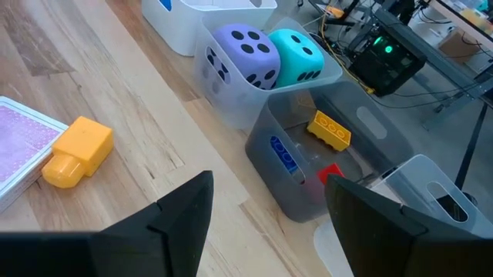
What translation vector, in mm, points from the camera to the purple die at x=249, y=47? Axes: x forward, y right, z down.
(308, 2, -114)
